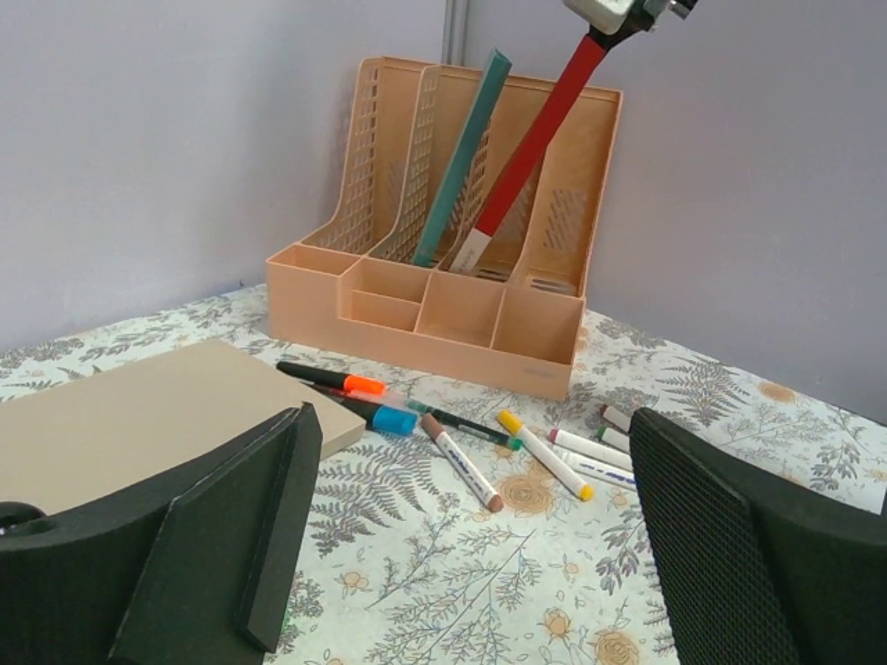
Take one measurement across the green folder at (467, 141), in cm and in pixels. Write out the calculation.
Physical size ≈ 22.7 cm
Endpoints: (419, 264), (502, 55)
Size in the image = √((502 − 419)² + (264 − 55)²) = 225 px
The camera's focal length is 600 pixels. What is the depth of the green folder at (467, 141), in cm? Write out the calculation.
Depth = focal length × physical size ÷ size in the image = 600 × 22.7 ÷ 225 = 60.5 cm
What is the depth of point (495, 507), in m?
0.455
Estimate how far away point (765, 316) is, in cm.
75.8
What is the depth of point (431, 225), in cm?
63.4
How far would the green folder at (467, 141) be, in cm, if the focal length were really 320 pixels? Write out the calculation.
Depth = focal length × physical size ÷ size in the image = 320 × 22.7 ÷ 225 = 32.3 cm
